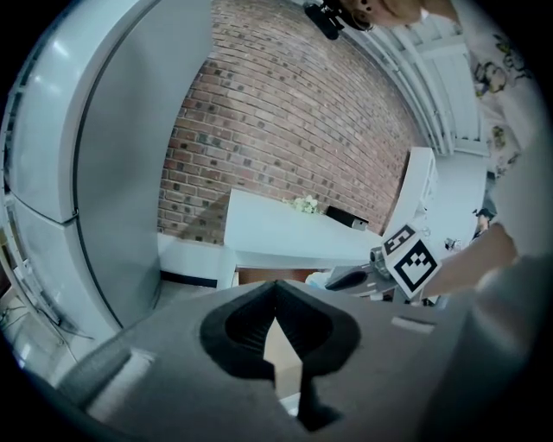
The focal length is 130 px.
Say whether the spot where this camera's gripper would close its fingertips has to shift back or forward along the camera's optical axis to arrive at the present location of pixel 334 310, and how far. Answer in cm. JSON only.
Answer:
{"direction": "back", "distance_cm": 5.5}

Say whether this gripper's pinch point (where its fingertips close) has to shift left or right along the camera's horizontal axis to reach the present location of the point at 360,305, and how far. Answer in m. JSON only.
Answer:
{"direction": "right", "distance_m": 0.038}

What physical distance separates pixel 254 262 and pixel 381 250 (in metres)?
0.26

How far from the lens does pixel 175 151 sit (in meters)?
0.57

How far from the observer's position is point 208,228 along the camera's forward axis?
0.78m

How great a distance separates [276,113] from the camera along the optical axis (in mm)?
656

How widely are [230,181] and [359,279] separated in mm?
744

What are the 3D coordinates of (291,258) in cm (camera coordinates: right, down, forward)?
(3.9, 10.0, 31.9)

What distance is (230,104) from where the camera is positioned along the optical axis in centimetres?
56.4

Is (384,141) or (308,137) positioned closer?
(308,137)

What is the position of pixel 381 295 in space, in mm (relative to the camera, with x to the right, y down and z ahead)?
(145, 106, 136)

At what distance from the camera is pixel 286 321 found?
81 millimetres

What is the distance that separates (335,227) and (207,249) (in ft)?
2.57

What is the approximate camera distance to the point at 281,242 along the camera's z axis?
0.864ft

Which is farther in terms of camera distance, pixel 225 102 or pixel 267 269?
pixel 225 102

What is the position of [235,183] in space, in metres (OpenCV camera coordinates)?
(-0.238, -0.209, 0.737)

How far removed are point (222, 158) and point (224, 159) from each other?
1.1 cm

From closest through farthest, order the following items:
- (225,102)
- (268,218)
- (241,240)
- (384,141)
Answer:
1. (241,240)
2. (268,218)
3. (225,102)
4. (384,141)

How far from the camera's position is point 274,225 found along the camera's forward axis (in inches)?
13.91

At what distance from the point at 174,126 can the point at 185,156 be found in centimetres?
18.9

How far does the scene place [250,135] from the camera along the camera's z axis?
26.17 inches

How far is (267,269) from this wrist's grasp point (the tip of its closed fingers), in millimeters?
256

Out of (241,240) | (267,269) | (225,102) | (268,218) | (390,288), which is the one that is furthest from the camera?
(225,102)

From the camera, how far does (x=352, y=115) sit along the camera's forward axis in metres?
0.79

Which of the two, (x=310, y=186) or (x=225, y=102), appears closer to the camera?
(x=225, y=102)

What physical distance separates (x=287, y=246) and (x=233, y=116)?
0.76 meters

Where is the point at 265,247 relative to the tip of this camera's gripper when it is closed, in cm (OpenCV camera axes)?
(-2.6, -0.4, 11.2)
